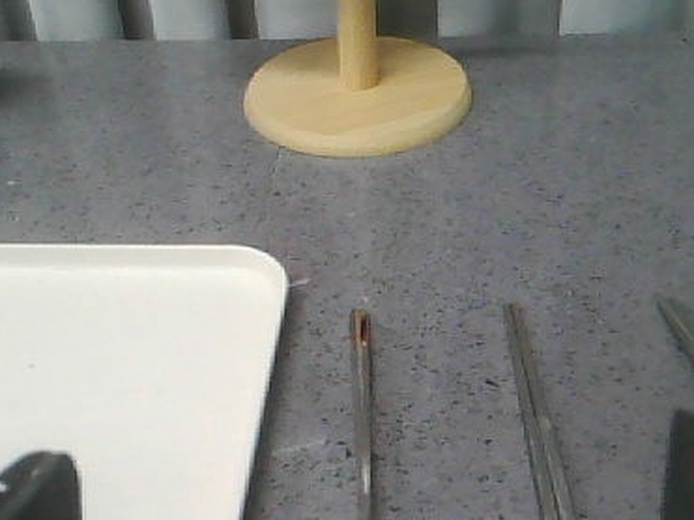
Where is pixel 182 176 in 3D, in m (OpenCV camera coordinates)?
(-0.097, -0.049, 0.546)

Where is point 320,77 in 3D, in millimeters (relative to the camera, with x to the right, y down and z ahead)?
(-17, -121, 611)

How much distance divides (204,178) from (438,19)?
245mm

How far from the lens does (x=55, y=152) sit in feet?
1.89

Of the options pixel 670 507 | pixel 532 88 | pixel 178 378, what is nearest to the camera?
pixel 670 507

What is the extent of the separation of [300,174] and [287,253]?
7.6cm

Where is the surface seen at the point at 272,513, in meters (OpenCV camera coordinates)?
(-0.029, 0.097, 0.353)

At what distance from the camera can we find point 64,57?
68.6 centimetres

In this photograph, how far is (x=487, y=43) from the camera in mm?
668

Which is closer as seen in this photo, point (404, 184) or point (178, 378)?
point (178, 378)

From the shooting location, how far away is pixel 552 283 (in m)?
0.45

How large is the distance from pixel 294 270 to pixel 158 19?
1.048 ft

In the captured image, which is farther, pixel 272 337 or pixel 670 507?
pixel 272 337

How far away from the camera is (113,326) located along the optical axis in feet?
1.44

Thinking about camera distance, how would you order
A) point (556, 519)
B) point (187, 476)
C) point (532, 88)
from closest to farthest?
point (556, 519) → point (187, 476) → point (532, 88)

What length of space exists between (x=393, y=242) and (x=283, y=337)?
0.09 meters

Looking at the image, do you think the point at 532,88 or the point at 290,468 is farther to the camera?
the point at 532,88

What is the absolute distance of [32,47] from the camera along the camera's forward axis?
701 mm

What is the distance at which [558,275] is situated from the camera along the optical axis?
1.495 ft

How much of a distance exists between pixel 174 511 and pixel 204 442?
34 mm

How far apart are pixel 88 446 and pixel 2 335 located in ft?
0.29

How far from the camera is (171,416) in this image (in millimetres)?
393

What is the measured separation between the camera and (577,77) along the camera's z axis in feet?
2.03
